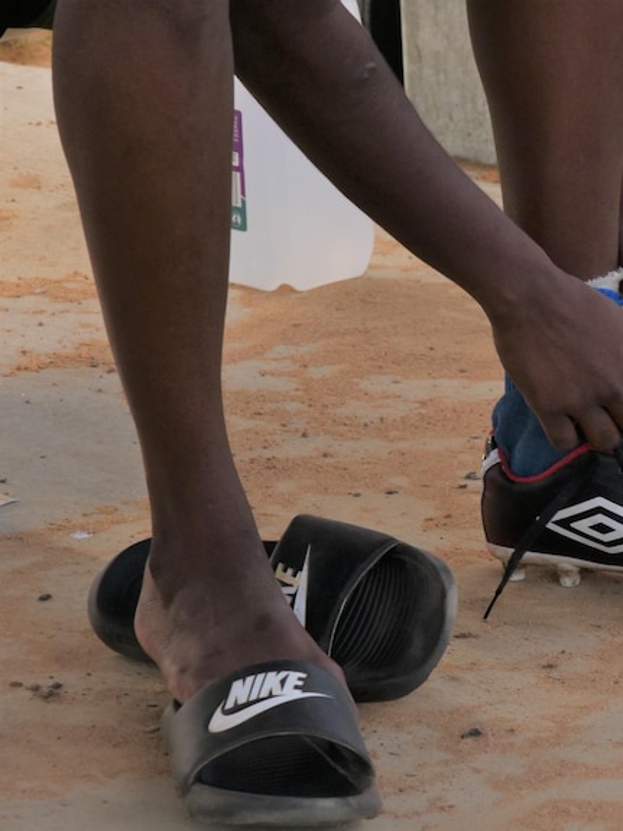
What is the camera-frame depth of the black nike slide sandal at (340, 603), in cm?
469.9
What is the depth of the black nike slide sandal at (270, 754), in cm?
454.4
